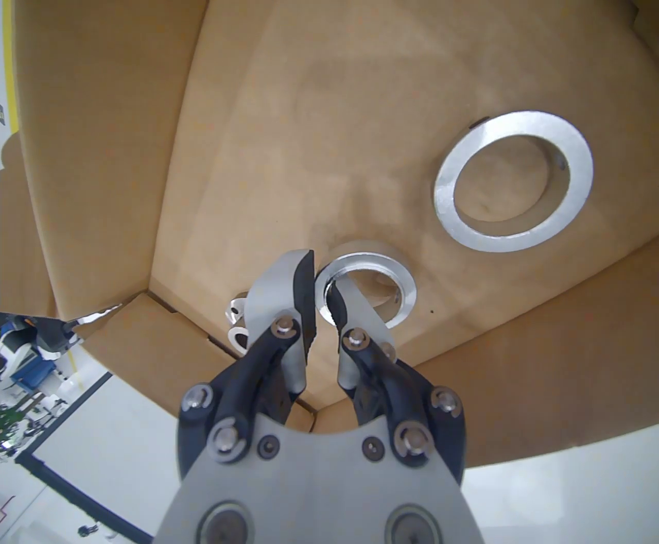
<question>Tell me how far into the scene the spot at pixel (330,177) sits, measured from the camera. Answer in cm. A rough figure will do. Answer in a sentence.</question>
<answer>From the lens, the spot at pixel (330,177) is about 12 cm away.</answer>
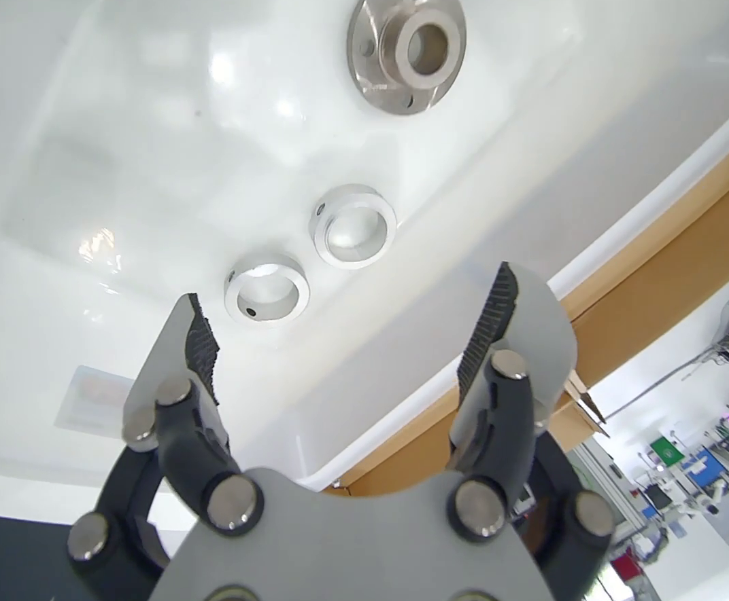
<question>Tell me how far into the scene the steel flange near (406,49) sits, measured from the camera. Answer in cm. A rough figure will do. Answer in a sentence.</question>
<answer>From the lens, the steel flange near (406,49) is about 12 cm away.</answer>
